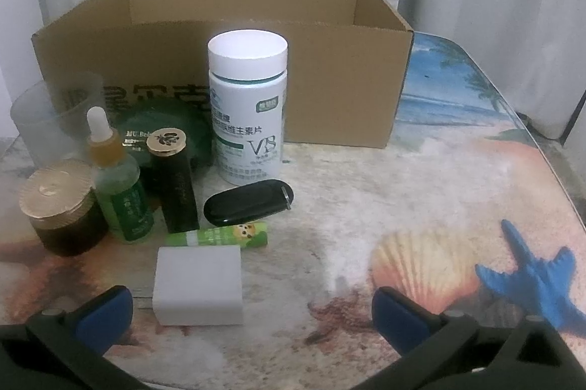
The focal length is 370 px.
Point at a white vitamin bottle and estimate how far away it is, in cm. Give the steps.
Location: (247, 107)
Opposite edges: (210, 107), (284, 107)
Size in pixels = 284 - 210 = 74 px
Actual size ≈ 5.1 cm
Distance from the camera = focal length × actual size / size in pixels = 370 × 5.1 / 74 = 25.5 cm
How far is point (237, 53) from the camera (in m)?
0.22
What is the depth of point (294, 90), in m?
0.29
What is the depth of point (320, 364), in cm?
19.2
